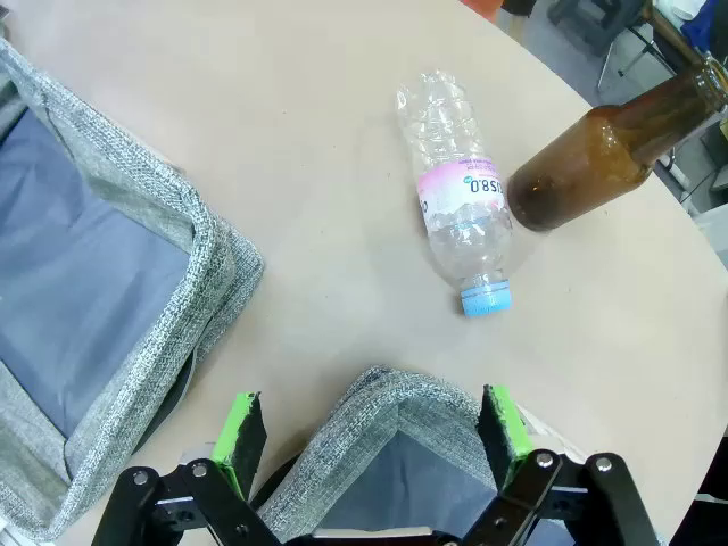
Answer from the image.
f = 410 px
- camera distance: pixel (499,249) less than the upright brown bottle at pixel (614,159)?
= No.
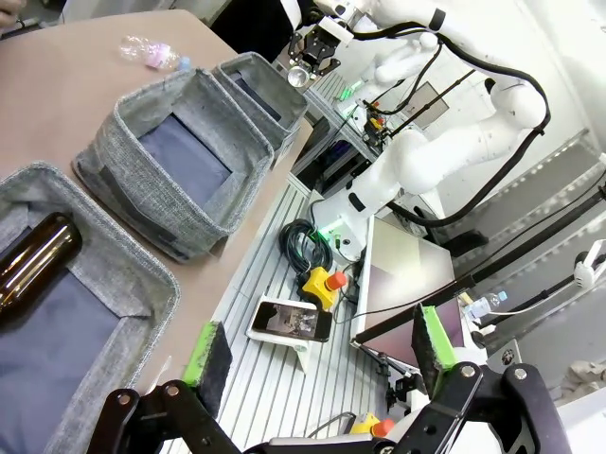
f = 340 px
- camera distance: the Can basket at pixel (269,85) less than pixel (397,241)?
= Yes.
